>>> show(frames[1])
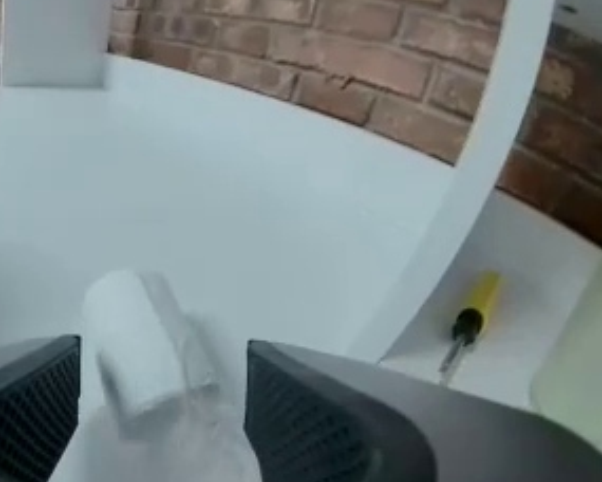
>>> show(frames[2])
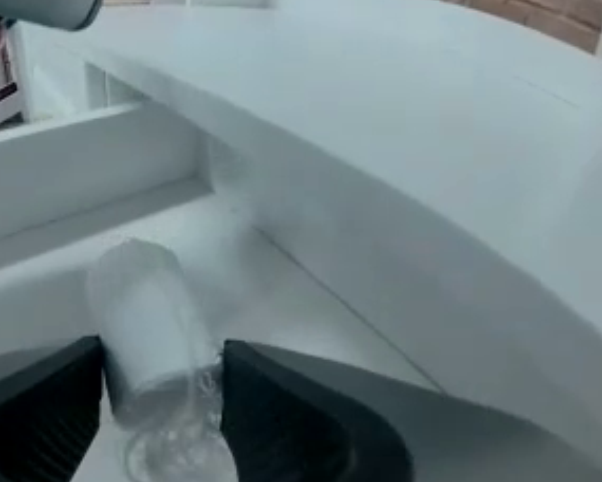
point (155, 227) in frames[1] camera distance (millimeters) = 211
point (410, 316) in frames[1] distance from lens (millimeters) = 156
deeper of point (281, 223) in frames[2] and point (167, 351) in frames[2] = point (281, 223) in frames[2]
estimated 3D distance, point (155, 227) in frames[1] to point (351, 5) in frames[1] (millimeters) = 403
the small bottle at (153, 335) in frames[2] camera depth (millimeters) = 86
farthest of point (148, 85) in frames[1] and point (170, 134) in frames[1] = point (148, 85) in frames[1]
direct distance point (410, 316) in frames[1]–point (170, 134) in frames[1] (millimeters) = 385
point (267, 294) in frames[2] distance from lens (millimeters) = 205
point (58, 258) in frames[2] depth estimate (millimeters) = 168
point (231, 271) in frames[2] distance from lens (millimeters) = 210
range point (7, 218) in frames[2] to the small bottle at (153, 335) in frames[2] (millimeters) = 172
